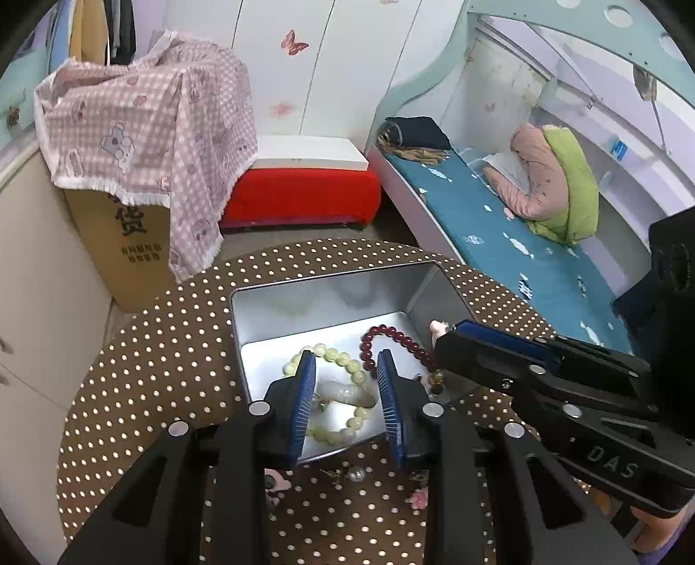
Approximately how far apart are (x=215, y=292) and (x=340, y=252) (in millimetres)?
128

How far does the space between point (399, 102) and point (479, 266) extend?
1012 millimetres

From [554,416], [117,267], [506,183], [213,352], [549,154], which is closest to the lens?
[554,416]

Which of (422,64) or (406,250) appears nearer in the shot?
(406,250)

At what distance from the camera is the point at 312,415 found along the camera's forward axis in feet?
0.55

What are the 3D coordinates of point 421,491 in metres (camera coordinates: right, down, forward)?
(0.050, 0.142, 0.140)

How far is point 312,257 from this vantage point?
26.2 cm

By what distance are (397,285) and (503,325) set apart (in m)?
0.16

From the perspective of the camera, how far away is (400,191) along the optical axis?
116.6 centimetres

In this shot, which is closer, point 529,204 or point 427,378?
point 427,378

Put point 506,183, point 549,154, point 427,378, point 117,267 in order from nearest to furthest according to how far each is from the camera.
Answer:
point 427,378 → point 117,267 → point 549,154 → point 506,183

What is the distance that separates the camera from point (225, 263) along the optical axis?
0.768ft

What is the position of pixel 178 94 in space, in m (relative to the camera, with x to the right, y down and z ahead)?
(-0.356, -0.402, 0.390)

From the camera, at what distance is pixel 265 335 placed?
187 millimetres

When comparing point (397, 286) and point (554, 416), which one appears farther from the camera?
point (397, 286)

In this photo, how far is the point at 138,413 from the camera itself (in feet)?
0.43

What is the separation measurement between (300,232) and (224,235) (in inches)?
15.03

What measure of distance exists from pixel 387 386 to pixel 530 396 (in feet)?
0.17

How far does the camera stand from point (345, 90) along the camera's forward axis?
44.58 inches

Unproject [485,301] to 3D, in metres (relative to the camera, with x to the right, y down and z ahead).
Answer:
(0.155, 0.021, 0.279)

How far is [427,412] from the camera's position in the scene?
0.246 feet

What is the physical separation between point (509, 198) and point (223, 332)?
145.8 cm

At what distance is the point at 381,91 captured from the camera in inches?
46.11
